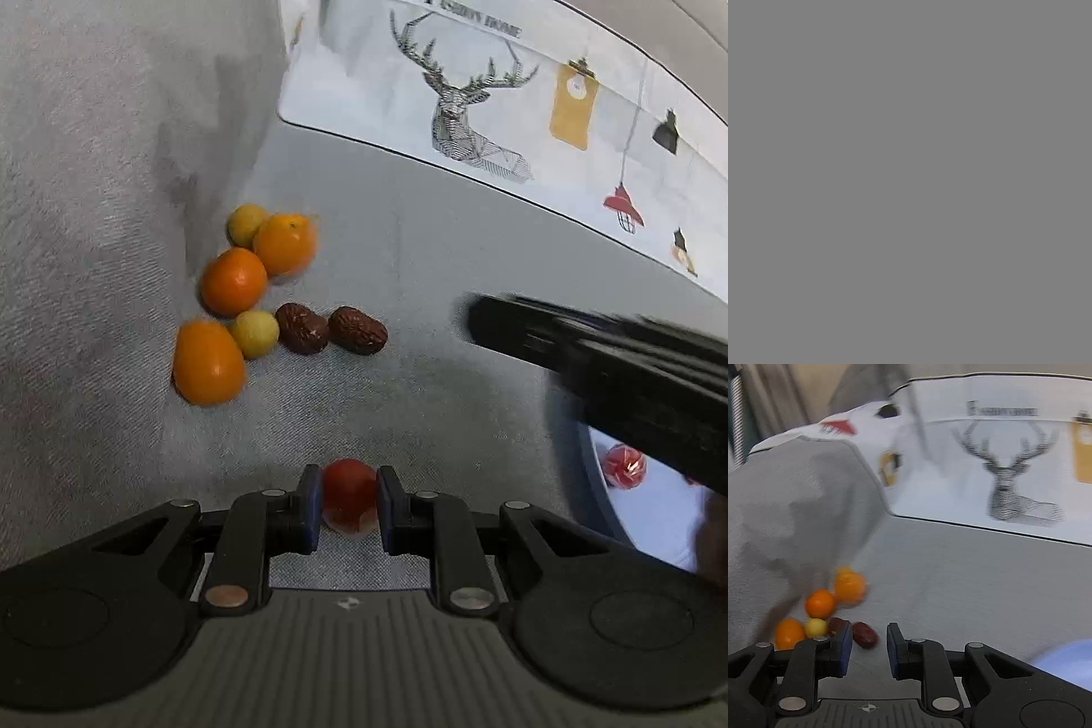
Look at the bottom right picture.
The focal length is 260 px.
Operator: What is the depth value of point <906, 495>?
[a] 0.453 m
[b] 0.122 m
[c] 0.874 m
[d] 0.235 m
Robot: [a]
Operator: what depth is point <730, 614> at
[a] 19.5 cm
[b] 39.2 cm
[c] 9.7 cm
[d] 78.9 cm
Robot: [a]
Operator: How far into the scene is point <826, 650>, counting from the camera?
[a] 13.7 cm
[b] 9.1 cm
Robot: [b]
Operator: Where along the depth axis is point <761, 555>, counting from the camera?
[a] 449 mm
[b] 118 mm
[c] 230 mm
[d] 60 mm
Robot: [c]
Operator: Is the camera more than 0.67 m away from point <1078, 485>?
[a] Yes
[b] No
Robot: [b]
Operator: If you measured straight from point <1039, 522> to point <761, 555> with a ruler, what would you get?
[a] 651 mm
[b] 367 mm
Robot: [b]
